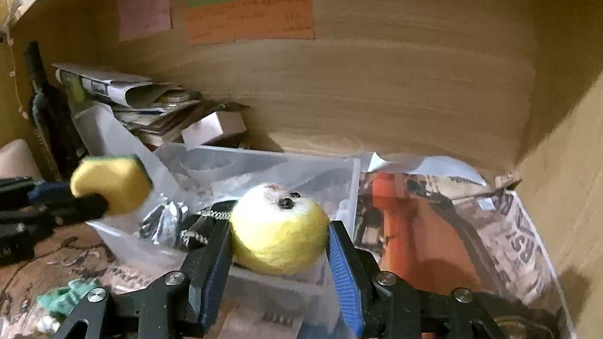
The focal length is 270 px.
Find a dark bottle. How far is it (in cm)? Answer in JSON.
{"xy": [66, 135], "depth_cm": 29.8}
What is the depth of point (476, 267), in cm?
21.4
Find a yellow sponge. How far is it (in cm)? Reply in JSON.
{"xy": [118, 178], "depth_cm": 14.6}
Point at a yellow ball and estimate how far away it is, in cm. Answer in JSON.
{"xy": [279, 228], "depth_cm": 10.6}
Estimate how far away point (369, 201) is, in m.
0.34
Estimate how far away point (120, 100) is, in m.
0.32
